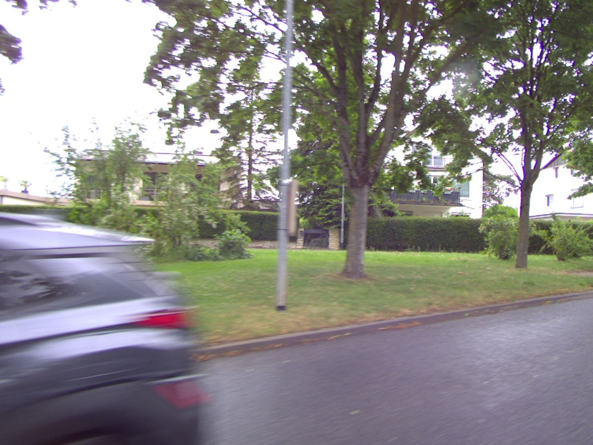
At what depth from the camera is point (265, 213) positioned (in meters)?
21.6

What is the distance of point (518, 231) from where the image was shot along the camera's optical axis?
13.3 m

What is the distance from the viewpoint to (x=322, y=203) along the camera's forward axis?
73.4 feet

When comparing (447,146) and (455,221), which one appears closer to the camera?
(447,146)

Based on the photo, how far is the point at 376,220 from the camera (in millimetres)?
22093

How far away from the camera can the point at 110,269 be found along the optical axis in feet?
7.82

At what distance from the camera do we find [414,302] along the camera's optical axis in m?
6.76

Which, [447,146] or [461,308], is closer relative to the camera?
[461,308]

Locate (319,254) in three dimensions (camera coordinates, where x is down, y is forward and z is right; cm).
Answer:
(112, 1388, 83)

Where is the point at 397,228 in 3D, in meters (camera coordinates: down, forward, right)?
(0.34, 22.21, 5.77)

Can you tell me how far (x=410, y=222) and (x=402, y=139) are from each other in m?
10.4

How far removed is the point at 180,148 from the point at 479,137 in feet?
35.3

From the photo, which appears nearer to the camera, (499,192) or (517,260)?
(517,260)

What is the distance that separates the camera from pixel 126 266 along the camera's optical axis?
2580mm

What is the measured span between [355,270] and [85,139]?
11.5 m

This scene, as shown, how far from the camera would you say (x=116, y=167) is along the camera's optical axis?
44.8ft

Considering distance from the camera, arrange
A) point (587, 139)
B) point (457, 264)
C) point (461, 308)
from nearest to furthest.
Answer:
1. point (461, 308)
2. point (457, 264)
3. point (587, 139)

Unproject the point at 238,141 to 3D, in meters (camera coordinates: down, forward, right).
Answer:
(-2.23, 11.05, -1.69)

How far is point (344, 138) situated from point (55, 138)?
10015 mm

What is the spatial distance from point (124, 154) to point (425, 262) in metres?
10.9

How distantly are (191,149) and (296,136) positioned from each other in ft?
26.0

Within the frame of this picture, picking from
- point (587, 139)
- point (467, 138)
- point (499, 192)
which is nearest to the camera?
point (467, 138)

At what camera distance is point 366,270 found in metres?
9.67
